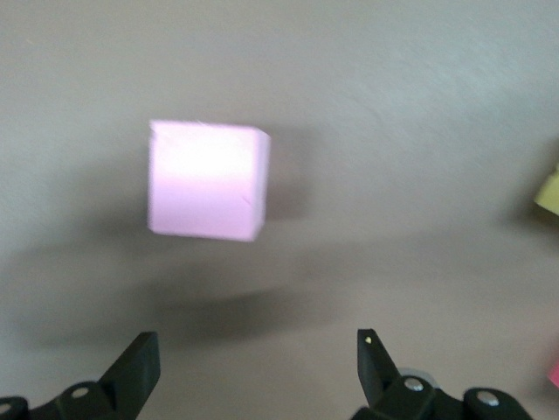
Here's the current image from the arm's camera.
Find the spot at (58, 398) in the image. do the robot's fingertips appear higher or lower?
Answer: higher
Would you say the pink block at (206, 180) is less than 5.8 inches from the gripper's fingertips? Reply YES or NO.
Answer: YES
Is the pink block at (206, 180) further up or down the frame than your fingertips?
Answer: up
